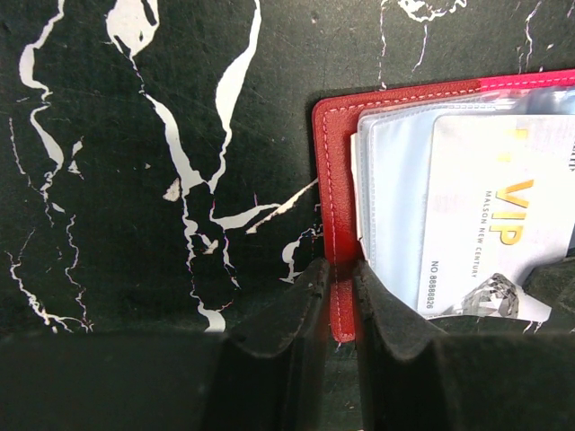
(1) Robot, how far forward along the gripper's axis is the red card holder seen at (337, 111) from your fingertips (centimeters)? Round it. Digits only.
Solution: 2
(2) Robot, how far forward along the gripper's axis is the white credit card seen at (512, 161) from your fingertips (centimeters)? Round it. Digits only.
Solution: 2
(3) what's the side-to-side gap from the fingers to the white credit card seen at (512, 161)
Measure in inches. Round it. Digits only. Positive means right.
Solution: 2
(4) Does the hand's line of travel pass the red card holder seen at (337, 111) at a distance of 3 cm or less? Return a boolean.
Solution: false
